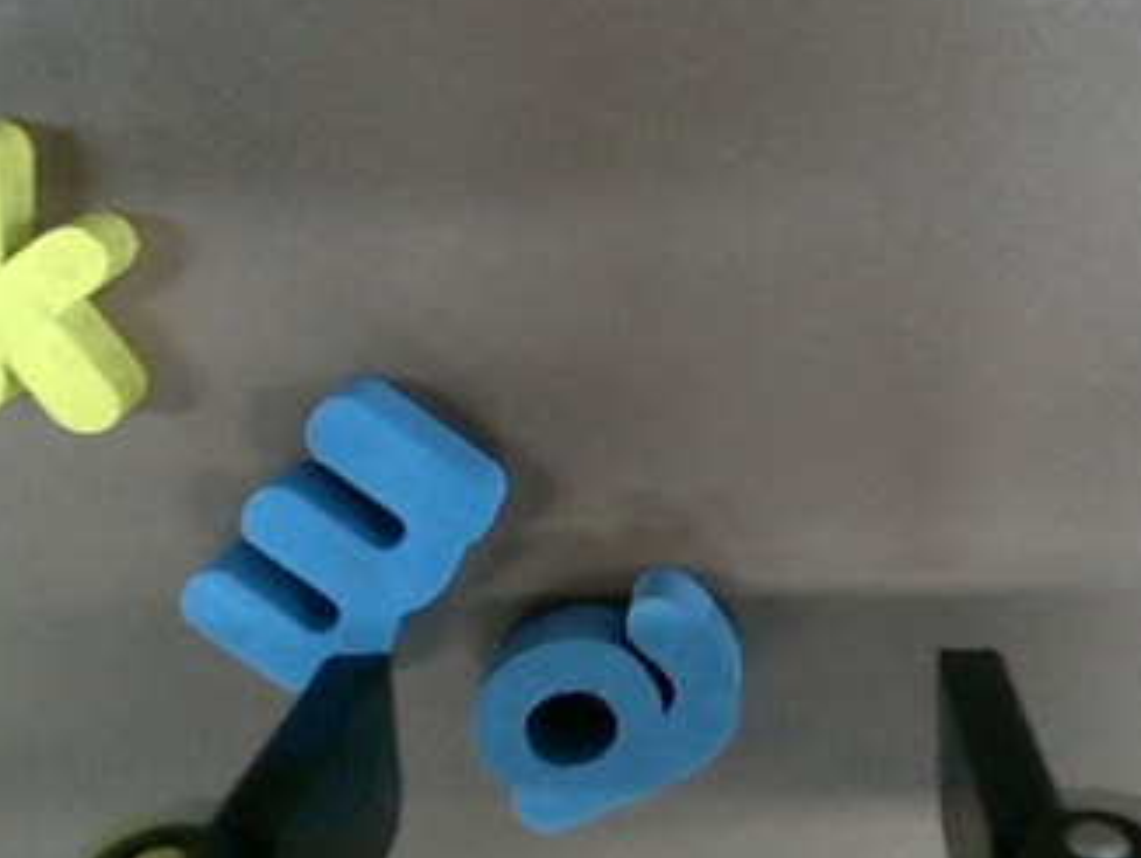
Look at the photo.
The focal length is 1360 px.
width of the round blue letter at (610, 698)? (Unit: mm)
Approx. 24 millimetres

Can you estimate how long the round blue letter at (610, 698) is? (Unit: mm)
Approx. 33 millimetres

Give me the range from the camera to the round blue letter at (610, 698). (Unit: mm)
Approx. 158 millimetres

